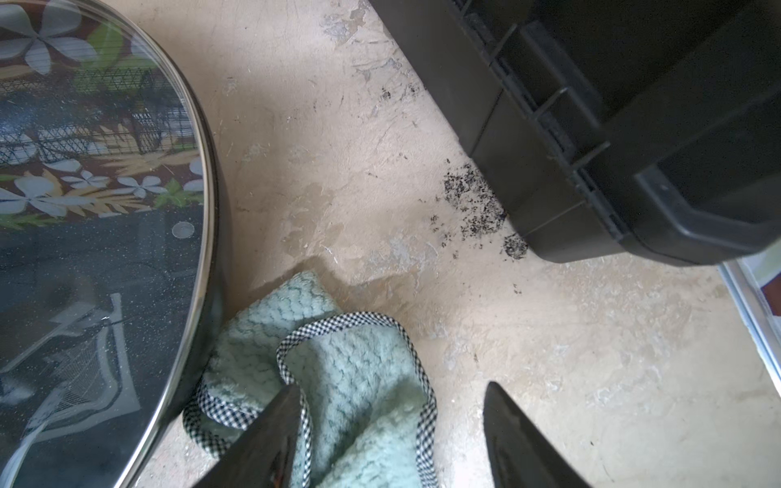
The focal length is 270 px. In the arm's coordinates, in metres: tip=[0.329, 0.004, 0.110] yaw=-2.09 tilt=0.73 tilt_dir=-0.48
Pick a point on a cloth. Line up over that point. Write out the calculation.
Cloth: at (348, 356)
Going straight down, the gripper lands at: (394, 368)
Offset right in the image ≈ -0.028 m
Offset up in the image ≈ 0.005 m
Image right, in the arm's axes = (cos(yaw), sin(yaw)) = (cos(-2.09), sin(-2.09)) = (-0.496, -0.868)
Image up, in the arm's axes = (-sin(yaw), cos(yaw)) = (0.868, -0.496)
Move = offset right × image right + offset up × image up = -0.028 × (-0.496, -0.868) + 0.005 × (0.868, -0.496) = (0.018, 0.022) m
New position = tip + move = (0.329, 0.004) + (0.018, 0.022) = (0.347, 0.026) m
Length of the move = √(0.018² + 0.022²) = 0.028 m
Lined up before the move (within 0.02 m)? 0.028 ≥ 0.02, so no
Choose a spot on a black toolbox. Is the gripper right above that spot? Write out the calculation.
Black toolbox: at (611, 105)
Going straight down, the gripper lands at: (394, 368)
Offset right in the image ≈ 0.081 m
Offset up in the image ≈ 0.096 m
Image right, in the arm's axes = (cos(yaw), sin(yaw)) = (cos(-2.09), sin(-2.09)) = (-0.496, -0.868)
Image up, in the arm's axes = (-sin(yaw), cos(yaw)) = (0.868, -0.496)
Move = offset right × image right + offset up × image up = 0.081 × (-0.496, -0.868) + 0.096 × (0.868, -0.496) = (0.043, -0.118) m
New position = tip + move = (0.329, 0.004) + (0.043, -0.118) = (0.372, -0.114) m
Length of the move = √(0.043² + (-0.118)²) = 0.126 m
Lined up (within 0.02 m)? 0.126 ≥ 0.02, so no
